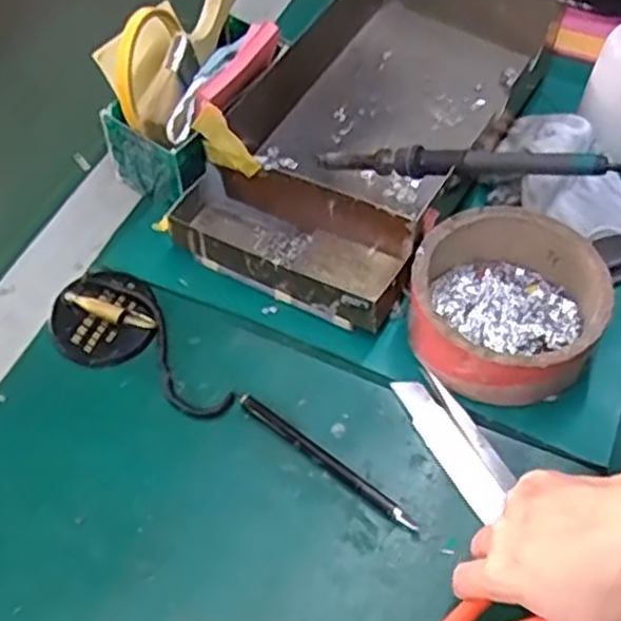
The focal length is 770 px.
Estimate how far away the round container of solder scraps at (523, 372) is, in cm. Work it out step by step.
Opposite edges: (409, 305), (614, 305)
Actual span parallel to the image plane ≈ 13.3 cm
Apparent span = 614 − 409 = 205 px
Distance from the camera = focal length × actual span ÷ apparent span = 770 × 13.3 ÷ 205 = 50.0 cm
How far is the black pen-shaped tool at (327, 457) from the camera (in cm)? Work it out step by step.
Opposite edges: (239, 396), (418, 530)
Actual span parallel to the image plane ≈ 13.5 cm
Apparent span = √((418 − 239)² + (530 − 396)²) = 224 px
Distance from the camera = focal length × actual span ÷ apparent span = 770 × 13.5 ÷ 224 = 46.4 cm
